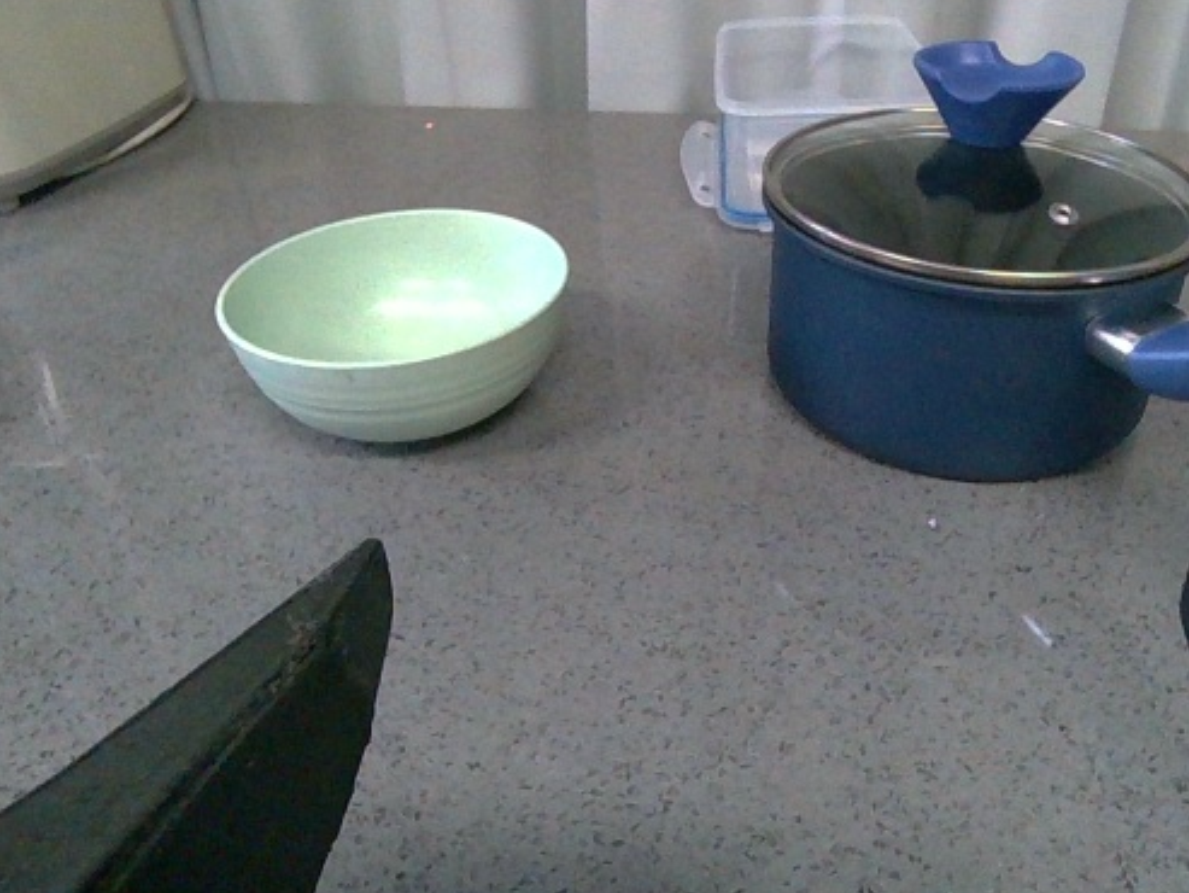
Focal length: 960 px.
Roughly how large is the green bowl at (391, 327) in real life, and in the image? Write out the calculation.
Physical size ≈ 12.1 cm
Opposite edges: (220, 325), (558, 325)
Size in pixels = 558 − 220 = 338 px
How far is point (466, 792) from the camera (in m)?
0.24
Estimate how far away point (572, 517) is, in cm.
33.5
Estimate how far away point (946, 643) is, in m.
0.29
